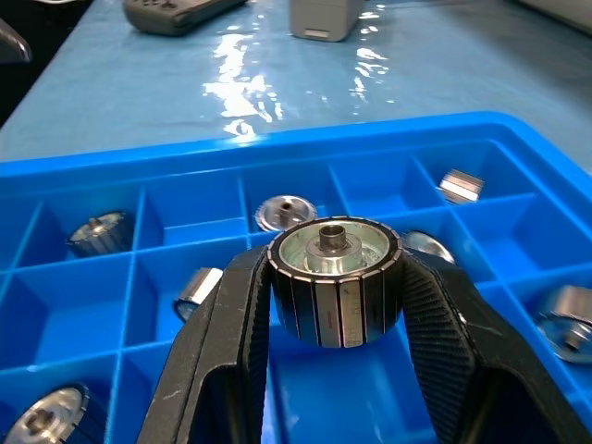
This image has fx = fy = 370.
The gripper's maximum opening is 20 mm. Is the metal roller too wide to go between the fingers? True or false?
True
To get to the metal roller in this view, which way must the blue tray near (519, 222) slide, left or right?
left
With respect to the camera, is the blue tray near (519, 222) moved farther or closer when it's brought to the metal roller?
closer
